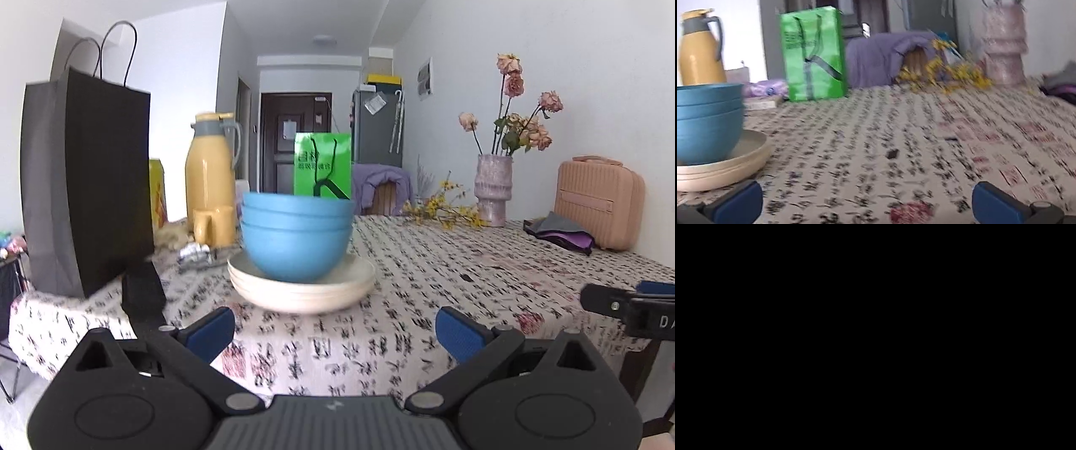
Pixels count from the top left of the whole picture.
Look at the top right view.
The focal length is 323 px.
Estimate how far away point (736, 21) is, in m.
3.14
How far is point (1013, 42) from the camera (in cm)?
86.3
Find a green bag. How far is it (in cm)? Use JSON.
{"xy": [814, 53], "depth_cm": 96.7}
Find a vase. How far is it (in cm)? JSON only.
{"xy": [1004, 45], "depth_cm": 87.3}
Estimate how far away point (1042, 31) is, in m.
1.33
